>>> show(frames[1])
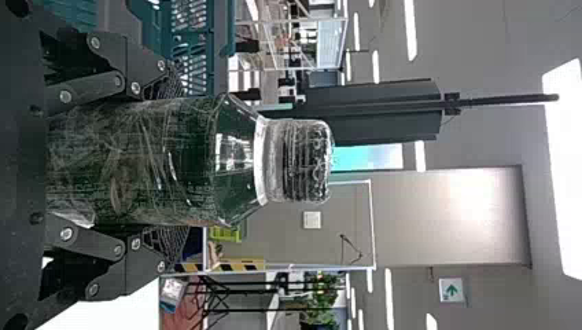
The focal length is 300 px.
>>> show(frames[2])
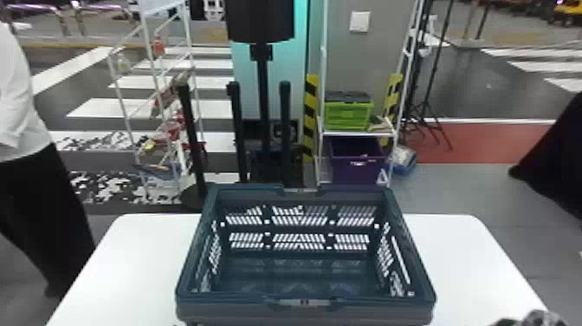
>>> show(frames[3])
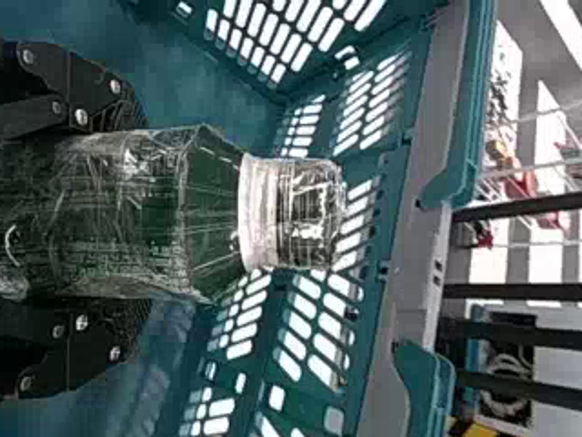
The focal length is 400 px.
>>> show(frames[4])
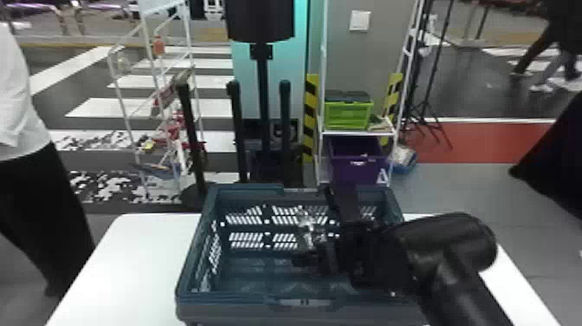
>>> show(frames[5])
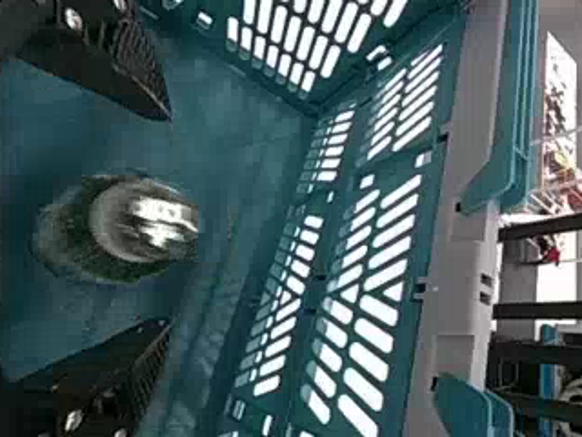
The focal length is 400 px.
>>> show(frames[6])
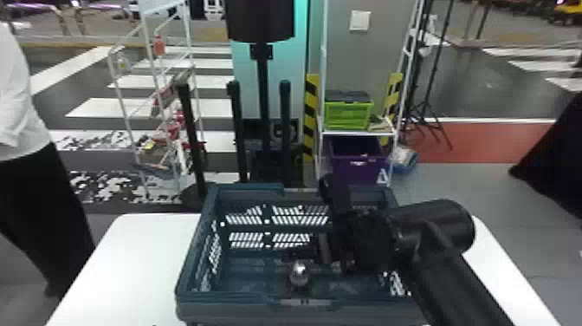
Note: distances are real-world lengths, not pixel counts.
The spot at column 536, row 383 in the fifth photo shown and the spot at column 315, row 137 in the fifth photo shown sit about 187 cm from each other.
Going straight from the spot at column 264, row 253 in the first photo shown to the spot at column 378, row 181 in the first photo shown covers 100 cm.
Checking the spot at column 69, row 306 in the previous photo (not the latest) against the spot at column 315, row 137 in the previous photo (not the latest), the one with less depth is the spot at column 69, row 306 in the previous photo (not the latest).
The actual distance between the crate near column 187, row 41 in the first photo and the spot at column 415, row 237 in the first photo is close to 202 cm.
